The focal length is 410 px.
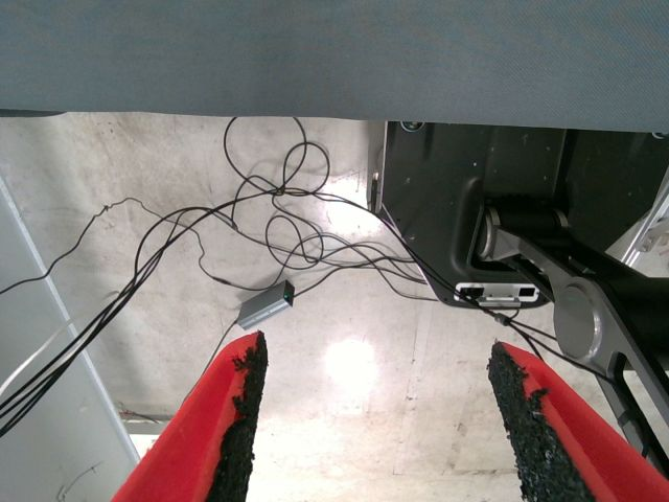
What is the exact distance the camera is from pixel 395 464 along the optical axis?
7.068ft

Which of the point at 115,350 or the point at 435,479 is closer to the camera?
the point at 115,350

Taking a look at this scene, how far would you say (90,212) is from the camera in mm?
1242

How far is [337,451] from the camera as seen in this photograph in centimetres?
207.5

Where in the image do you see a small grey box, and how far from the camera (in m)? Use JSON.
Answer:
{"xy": [264, 305], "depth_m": 1.357}

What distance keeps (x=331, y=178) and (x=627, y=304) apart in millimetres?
839

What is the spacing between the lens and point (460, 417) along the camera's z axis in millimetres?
1900

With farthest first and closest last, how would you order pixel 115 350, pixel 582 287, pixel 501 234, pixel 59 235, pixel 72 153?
pixel 115 350 > pixel 59 235 > pixel 72 153 > pixel 501 234 > pixel 582 287

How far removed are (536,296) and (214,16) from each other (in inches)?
39.74

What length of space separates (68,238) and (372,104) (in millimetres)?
1408

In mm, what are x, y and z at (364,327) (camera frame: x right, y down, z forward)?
(87, 277, 1548)

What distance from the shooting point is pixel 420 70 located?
7.95 inches

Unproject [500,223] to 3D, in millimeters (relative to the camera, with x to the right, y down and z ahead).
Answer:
(332, -66, 849)

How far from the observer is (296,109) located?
21.2 cm

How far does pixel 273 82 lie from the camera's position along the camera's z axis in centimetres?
20.4

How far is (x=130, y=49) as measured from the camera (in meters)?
0.20

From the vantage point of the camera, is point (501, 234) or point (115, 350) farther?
point (115, 350)

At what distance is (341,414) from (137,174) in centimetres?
134.1
